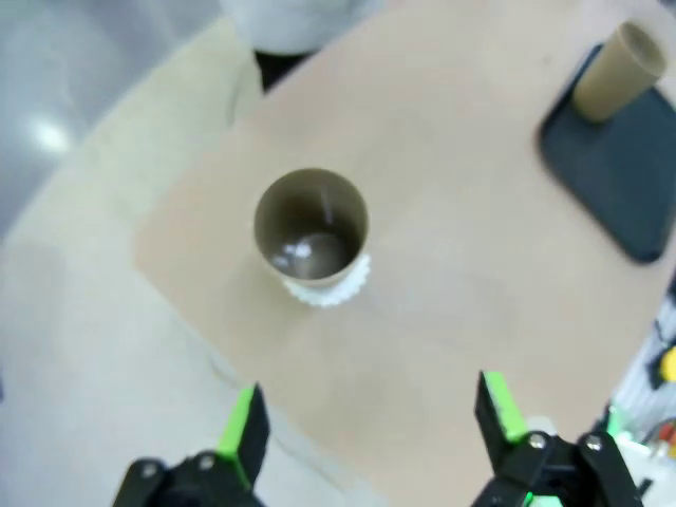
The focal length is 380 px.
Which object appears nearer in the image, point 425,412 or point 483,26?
point 425,412

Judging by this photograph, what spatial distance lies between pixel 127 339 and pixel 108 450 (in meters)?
0.458

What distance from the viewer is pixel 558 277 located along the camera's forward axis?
0.422 m

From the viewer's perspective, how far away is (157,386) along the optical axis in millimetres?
1206

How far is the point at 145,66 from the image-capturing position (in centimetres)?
144.3

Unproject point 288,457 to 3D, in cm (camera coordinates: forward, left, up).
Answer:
(112.2, 15.9, -63.9)

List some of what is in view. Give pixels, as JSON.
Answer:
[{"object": "coaster", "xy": [338, 290]}]

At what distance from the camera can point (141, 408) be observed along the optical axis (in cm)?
118.8

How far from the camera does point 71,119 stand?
1402mm

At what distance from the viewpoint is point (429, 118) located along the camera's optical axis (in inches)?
18.03

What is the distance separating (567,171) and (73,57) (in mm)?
2068

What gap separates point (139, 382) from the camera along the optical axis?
1.205 metres

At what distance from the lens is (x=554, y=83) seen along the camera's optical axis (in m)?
0.473

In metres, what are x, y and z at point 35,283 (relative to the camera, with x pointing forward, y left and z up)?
(1.266, 1.284, -0.100)

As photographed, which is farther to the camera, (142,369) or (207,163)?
(142,369)

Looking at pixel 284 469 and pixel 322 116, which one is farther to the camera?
pixel 284 469

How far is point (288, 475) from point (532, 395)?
980 millimetres

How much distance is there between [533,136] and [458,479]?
445 mm
